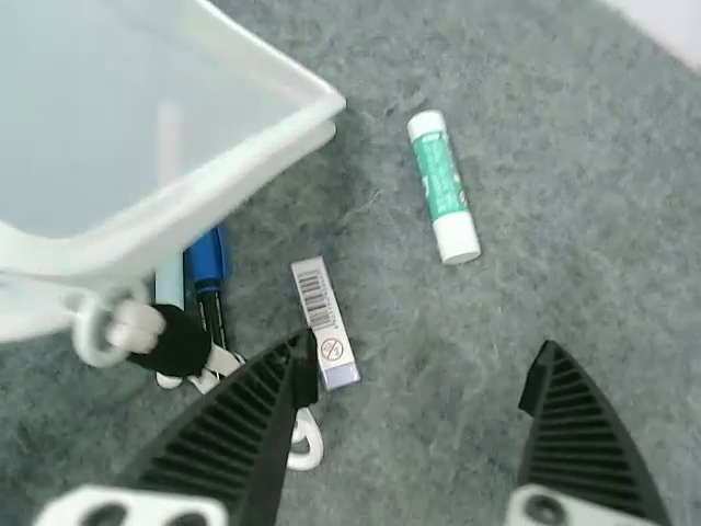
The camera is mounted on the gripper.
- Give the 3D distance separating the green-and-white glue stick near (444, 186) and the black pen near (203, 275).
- 12.7 centimeters
